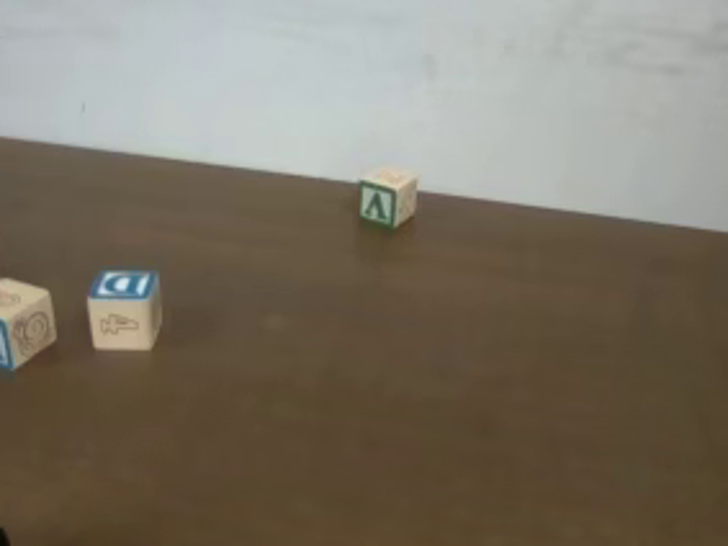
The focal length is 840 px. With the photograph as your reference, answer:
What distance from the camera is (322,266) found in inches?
20.89

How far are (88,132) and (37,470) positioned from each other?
1.256 feet

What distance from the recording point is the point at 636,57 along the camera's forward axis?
55.8 cm

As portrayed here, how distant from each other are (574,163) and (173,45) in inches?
12.18

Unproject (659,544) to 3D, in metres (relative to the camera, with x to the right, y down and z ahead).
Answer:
(0.121, 0.111, 0.334)

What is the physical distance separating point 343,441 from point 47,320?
0.540 feet

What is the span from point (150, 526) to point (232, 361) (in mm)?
116

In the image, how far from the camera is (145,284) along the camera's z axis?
1.431 ft

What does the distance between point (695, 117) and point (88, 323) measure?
0.418 meters

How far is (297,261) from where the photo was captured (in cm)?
53.6

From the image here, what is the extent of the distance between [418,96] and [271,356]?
0.253 metres

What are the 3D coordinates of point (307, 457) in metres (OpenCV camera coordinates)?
(-0.024, 0.081, 0.373)

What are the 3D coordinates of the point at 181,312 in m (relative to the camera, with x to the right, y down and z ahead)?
(-0.101, 0.022, 0.473)

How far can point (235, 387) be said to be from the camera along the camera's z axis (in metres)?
0.415

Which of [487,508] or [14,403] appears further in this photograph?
[14,403]

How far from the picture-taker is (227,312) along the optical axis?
0.475 metres

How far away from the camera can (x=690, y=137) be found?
0.576 metres

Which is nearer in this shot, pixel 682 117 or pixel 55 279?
pixel 55 279

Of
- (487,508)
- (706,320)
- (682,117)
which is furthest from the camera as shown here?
(682,117)

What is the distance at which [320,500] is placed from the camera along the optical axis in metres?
0.349

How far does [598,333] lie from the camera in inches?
18.68

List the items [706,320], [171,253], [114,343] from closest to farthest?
[114,343]
[706,320]
[171,253]

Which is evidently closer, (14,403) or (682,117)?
(14,403)
